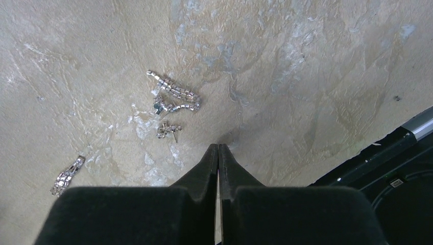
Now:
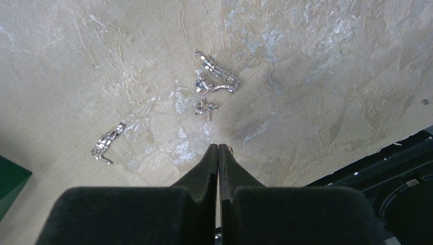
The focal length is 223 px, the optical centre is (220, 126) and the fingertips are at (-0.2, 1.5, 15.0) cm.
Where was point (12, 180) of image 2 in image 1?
out of view
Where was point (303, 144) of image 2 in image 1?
[279, 156]
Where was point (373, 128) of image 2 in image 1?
[349, 131]
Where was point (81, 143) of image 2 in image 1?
[39, 183]
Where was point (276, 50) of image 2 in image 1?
[235, 62]
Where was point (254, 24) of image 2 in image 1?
[206, 36]
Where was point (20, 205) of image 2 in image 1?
out of view
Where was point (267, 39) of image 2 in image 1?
[224, 50]
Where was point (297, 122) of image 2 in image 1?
[269, 133]
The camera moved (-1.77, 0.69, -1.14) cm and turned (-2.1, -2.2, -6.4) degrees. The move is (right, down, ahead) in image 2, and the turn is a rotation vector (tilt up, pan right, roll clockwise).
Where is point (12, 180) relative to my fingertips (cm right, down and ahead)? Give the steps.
Same point in image 1: out of view, so can't triangulate
Estimated depth: about 17.9 cm
Right of the camera: about -17.0 cm
Down from the camera: about 4.4 cm
Offset = (right, down, depth) - fingertips = (-17.0, 4.4, 17.9) - (-0.2, 1.5, 15.0) = (-16.8, 2.9, 2.9) cm
Would the fingertips close on that exact spot? no
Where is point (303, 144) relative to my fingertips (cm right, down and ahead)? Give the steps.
Same point in image 1: (279, 156)
Lens distortion: small
Without the rotation = (279, 156) rotated by (2.1, 2.2, 6.4) degrees = (285, 155)
Disparity in x = 285 - 303 = -18 px
Pixels from centre = 285 - 220 = 65 px
Depth = (focal length * move right - pixels from centre * move ahead) / disparity = (223 * (-1.77) - 65 * (-1.14)) / (-18) = (-394.71 - (-74.1)) / (-18) = -320.61 / (-18) = 17.8 cm
Right of the camera = (x - centre x) * depth / focal length = (303 - 220) * 17.8 / 223 = 6.6 cm
Down from the camera = (y - centre y) * depth / focal length = (144 - 126) * 17.8 / 223 = 1.4 cm
Offset = (right, down, depth) - fingertips = (6.6, 1.4, 17.8) - (-0.2, 1.5, 15.0) = (6.8, -0.1, 2.8) cm
Would the fingertips close on that exact spot? no
